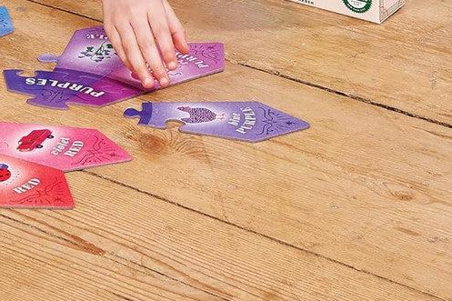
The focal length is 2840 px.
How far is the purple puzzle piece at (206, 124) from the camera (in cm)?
248.0
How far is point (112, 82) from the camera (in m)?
2.54
